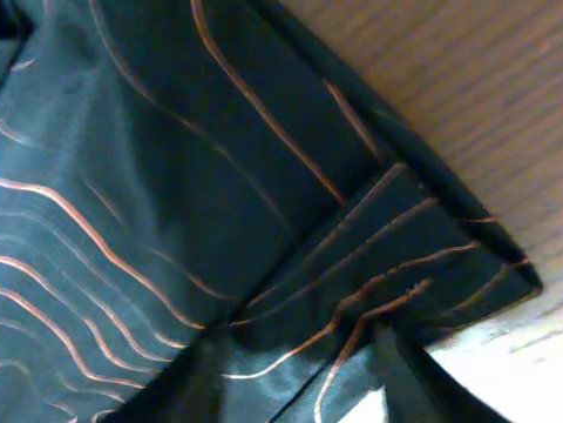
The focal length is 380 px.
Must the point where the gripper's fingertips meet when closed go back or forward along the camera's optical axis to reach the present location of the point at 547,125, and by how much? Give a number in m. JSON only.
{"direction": "back", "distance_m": 0.020}

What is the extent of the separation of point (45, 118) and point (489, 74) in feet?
0.337

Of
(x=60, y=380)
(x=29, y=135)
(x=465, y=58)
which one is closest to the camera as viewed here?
(x=465, y=58)

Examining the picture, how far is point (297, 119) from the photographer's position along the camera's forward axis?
0.270ft

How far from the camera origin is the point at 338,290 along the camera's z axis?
0.089m

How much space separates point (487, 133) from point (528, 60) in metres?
0.016

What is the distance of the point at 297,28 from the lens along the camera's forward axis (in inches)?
3.10

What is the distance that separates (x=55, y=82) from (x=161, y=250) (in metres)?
0.047

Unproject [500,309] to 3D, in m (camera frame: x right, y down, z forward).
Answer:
(0.051, 0.023, 0.087)

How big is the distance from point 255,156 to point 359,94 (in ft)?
0.087

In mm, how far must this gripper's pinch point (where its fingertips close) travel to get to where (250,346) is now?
12

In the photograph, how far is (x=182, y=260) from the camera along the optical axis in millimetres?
97

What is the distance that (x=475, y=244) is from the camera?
80 millimetres

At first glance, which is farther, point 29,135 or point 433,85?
point 29,135

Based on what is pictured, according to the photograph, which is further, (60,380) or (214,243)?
(60,380)

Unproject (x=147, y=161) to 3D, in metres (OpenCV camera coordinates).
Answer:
(-0.032, -0.012, 0.092)

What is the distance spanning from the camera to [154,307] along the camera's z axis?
104mm

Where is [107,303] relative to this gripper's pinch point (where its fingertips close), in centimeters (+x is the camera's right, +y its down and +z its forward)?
(-5.2, -0.9, 1.3)

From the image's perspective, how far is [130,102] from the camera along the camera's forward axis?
88 mm

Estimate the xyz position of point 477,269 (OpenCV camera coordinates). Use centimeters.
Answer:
(4.3, 1.3, 8.2)

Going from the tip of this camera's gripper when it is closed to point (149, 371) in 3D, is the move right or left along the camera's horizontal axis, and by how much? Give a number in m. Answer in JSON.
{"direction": "left", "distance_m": 0.042}

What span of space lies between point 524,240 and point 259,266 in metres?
0.061

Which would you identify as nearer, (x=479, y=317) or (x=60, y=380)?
(x=479, y=317)

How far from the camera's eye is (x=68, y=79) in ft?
0.298

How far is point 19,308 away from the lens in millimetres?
117

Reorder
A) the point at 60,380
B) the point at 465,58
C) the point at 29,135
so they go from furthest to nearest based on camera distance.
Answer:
the point at 60,380, the point at 29,135, the point at 465,58
